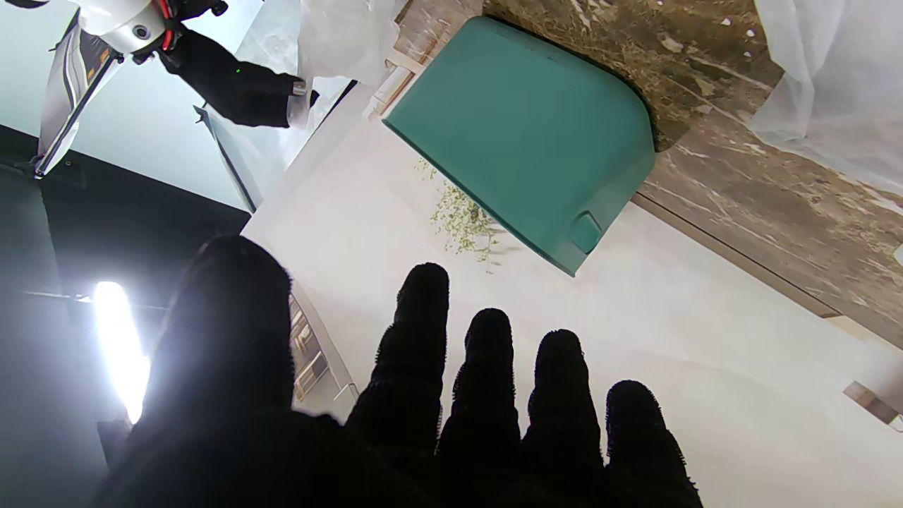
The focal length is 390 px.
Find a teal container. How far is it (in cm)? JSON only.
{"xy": [525, 122], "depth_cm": 31.7}
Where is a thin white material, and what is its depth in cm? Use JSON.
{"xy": [829, 117], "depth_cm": 17.9}
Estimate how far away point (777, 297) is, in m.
0.49
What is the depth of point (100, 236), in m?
2.86
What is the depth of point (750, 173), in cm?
28.7
